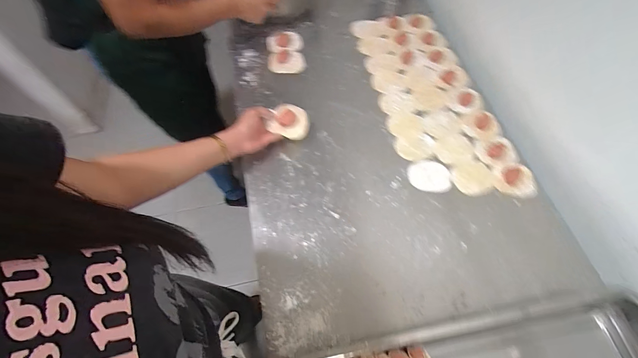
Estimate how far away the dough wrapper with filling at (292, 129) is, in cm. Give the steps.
Edge pixels: (266, 122), (310, 122)
Actual span ≈ 9.3 cm
Apparent span = 310 - 266 = 44 px
Focal length ≈ 290 px
Distance = focal length × actual span / apparent span = 290 × 9.3 / 44 = 61.3 cm
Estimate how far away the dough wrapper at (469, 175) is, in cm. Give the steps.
Edge pixels: (450, 178), (493, 178)
Actual span ≈ 9.0 cm
Apparent span = 493 - 450 = 43 px
Distance = focal length × actual span / apparent span = 290 × 9.0 / 43 = 60.7 cm
